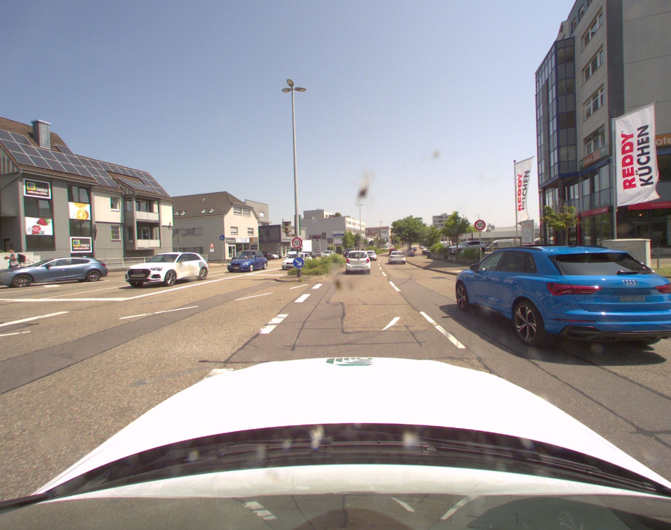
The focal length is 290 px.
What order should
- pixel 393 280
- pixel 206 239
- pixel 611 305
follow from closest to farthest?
pixel 611 305 < pixel 393 280 < pixel 206 239

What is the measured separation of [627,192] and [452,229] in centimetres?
1694

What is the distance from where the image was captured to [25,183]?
895 inches

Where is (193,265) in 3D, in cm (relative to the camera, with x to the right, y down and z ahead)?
(-742, -1, 1545)

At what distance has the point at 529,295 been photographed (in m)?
4.48

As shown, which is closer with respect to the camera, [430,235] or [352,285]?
[352,285]

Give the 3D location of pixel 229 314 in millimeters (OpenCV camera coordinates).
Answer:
(-2595, 1194, 7318)

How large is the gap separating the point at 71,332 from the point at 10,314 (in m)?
3.80

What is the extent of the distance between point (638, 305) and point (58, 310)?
40.7 ft

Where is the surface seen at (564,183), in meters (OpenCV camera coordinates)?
(23.60, -8.34, 28.40)

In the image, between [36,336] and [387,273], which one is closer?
[36,336]

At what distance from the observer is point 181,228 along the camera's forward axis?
49872mm

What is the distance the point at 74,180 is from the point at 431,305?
31591 millimetres

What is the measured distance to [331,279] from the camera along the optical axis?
51.1 ft

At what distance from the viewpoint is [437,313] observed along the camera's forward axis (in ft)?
21.9

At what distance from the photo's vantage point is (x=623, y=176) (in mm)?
12450

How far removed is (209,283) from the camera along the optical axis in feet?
48.6

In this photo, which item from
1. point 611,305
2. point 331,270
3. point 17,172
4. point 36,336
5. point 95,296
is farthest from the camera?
point 17,172

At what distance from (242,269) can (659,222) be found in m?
33.0

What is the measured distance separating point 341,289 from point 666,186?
2440 cm

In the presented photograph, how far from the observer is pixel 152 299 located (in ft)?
33.3

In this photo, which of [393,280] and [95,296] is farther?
[393,280]

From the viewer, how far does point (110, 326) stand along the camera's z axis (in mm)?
6361
